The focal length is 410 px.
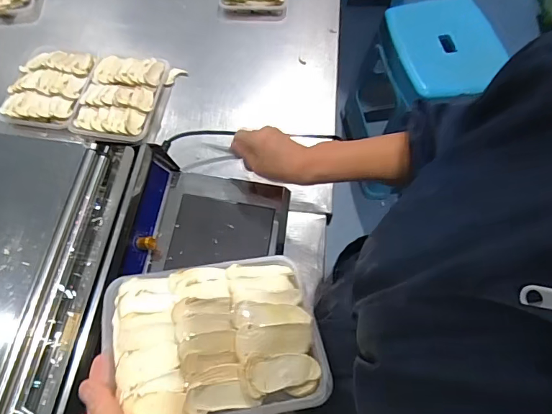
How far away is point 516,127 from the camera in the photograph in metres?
0.261

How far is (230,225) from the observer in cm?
52.5

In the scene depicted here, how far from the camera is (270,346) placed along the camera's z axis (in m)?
0.337

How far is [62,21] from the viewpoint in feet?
2.497

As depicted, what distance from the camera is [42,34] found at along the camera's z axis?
76.6 cm

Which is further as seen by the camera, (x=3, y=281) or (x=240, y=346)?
(x=3, y=281)

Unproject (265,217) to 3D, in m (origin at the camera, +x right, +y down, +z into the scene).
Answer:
(-0.016, 0.013, 0.536)

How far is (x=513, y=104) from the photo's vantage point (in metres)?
0.271

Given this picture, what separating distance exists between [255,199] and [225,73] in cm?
30.2

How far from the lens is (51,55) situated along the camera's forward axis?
0.683 meters

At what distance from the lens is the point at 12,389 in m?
0.385

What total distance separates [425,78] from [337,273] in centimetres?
106.3

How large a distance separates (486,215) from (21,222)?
0.487 meters

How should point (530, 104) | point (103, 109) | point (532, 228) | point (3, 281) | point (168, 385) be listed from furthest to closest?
point (103, 109) > point (3, 281) > point (168, 385) > point (530, 104) > point (532, 228)

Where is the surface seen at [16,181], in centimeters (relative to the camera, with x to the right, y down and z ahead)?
(-33.7, -3.3, 49.3)

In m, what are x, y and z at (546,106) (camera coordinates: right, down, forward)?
(0.150, -0.057, 0.248)

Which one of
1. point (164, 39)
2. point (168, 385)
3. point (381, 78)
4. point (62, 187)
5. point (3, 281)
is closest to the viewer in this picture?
point (168, 385)

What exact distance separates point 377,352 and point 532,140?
149 millimetres

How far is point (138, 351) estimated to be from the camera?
1.071 feet

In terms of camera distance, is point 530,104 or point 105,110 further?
point 105,110

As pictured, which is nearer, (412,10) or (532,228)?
(532,228)

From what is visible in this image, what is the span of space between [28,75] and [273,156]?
18.90 inches

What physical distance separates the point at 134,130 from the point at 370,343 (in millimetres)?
520
